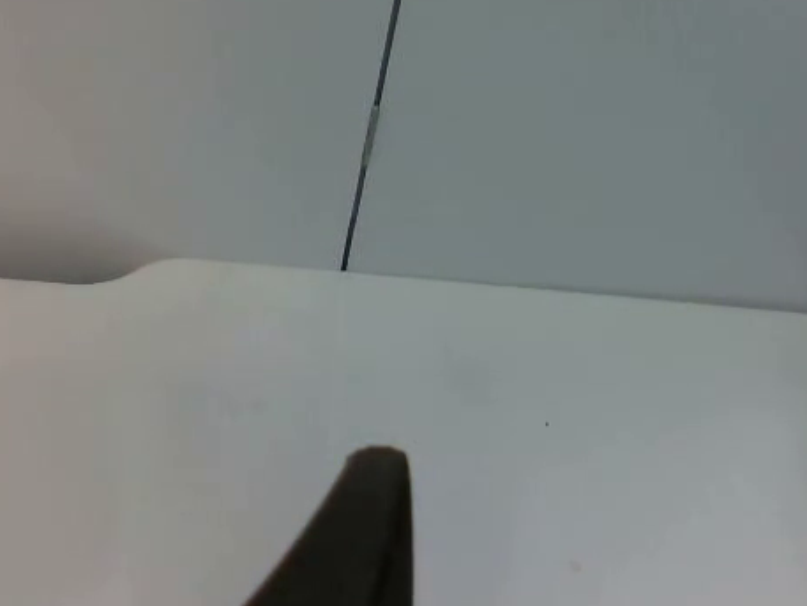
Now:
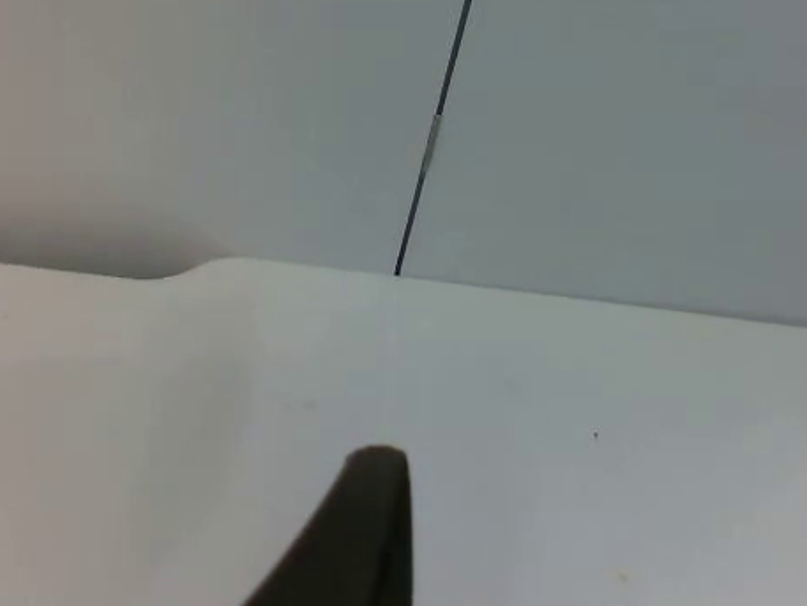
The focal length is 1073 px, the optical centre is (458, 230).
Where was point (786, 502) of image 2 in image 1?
[737, 485]
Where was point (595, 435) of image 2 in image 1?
[546, 425]
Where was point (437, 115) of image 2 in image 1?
[374, 106]
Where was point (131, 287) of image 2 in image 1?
[69, 292]
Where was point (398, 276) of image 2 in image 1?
[344, 271]
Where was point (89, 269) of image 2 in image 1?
[26, 275]
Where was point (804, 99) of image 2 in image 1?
[741, 83]
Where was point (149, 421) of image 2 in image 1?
[89, 429]
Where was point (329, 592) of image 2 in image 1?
on the gripper
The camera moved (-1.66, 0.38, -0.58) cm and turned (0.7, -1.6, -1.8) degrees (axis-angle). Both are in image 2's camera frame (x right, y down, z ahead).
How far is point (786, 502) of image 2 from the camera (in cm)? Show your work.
In image 1: (737, 485)
Lens distortion: small
With the camera's turn undone = (737, 485) rotated by (-0.7, 1.6, 1.8) degrees = (762, 510)
Shift in x = 762 − 786 = -24 px
Pixels from centre = 762 − 458 = 304 px
Depth = (focal length × move right − pixels from centre × move ahead) / shift = (1073 × (-1.66) − 304 × (-0.58)) / (-24) = (-1781.18 − (-176.32)) / (-24) = -1604.86 / (-24) = 66.9 cm
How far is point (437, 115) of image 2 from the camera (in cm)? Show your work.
In image 1: (374, 106)
Lens distortion: small
With the camera's turn undone = (374, 106) rotated by (-0.7, 1.6, 1.8) degrees = (408, 117)
Shift in x = 408 − 437 = -29 px
Pixels from centre = 408 − 458 = -50 px
Depth = (focal length × move right − pixels from centre × move ahead) / shift = (1073 × (-1.66) − (-50) × (-0.58)) / (-29) = (-1781.18 − 29) / (-29) = -1810.18 / (-29) = 62.4 cm
